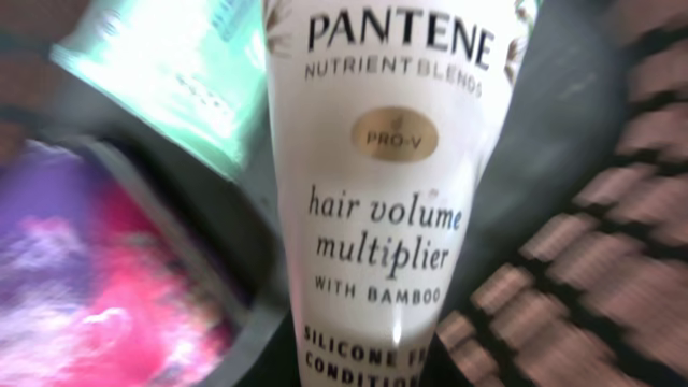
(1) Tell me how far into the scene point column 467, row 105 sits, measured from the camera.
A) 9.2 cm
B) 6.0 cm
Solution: B) 6.0 cm
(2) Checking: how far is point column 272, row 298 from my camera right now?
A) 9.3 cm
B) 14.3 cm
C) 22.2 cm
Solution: C) 22.2 cm
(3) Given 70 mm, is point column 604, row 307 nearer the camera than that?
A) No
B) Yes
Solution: A) No
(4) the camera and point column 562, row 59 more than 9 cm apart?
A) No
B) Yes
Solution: B) Yes
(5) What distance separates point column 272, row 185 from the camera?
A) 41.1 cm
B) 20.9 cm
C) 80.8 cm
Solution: B) 20.9 cm
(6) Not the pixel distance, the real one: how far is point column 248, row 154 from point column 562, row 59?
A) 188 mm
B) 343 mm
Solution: A) 188 mm
